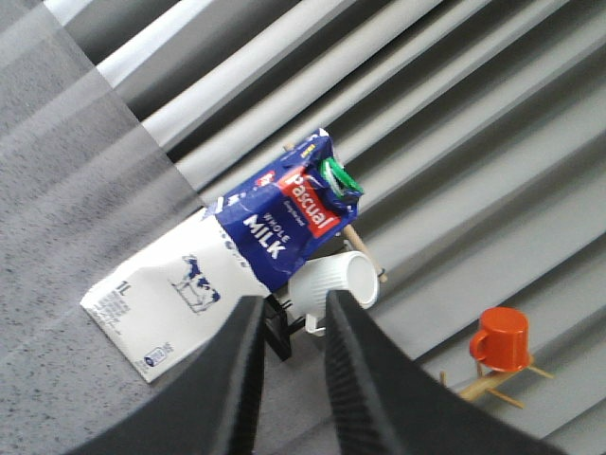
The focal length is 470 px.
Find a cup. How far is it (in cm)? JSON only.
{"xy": [499, 345], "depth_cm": 68.7}
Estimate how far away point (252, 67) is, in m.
0.73
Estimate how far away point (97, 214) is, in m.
0.42
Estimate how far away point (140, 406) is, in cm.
6.9
